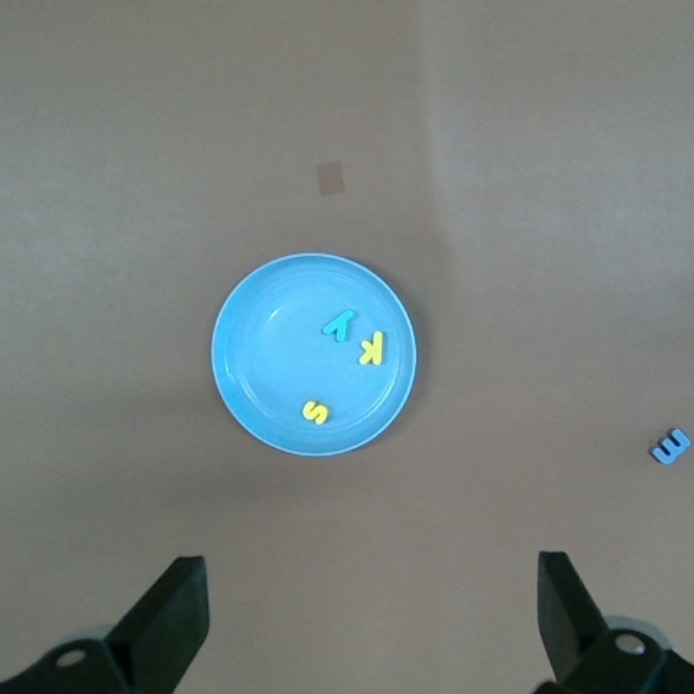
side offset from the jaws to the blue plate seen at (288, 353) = 11.3 centimeters left
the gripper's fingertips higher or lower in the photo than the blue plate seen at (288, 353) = lower
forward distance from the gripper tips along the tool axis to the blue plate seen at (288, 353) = 40.0 centimeters
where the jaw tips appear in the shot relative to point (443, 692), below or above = above
